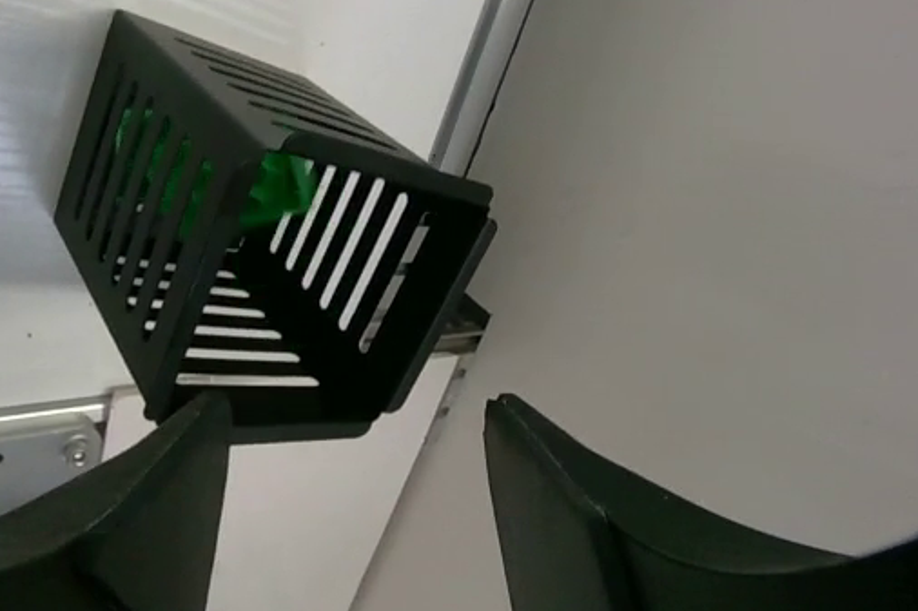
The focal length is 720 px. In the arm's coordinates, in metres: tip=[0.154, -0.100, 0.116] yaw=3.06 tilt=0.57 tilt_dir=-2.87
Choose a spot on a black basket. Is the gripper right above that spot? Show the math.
Black basket: pixel (309, 316)
Spot straight below the gripper: (143, 140)
Gap right in the image ≈ 0.030 m
Gap up in the image ≈ -0.050 m
Image right, in the arm's axes = (cos(yaw), sin(yaw)) = (cos(3.06), sin(3.06)) = (-0.997, 0.082)
Image up, in the arm's axes = (-sin(yaw), cos(yaw)) = (-0.082, -0.997)
Move = gap right × image right + gap up × image up = 0.030 × (-0.997, 0.082) + (-0.050) × (-0.082, -0.997) = (-0.026, 0.052) m
Goal = tip + move = (0.154, -0.100) + (-0.026, 0.052) = (0.128, -0.048) m
Distance to move = √((-0.026)² + 0.052²) = 0.058 m
Lined up (within 0.02 m)? 0.058 ≥ 0.02, so no
